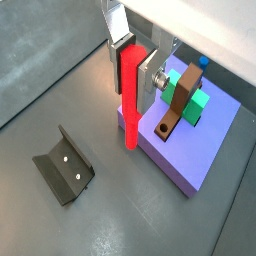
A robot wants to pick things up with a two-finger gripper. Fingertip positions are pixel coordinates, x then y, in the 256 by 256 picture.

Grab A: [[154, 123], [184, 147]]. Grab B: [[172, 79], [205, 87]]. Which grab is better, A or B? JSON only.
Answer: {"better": "B", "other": "off_balance"}

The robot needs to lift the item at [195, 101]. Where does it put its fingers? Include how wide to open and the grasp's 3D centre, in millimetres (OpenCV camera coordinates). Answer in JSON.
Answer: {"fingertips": [[174, 86], [209, 108]], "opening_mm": 84, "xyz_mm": [147, -52, 348]}

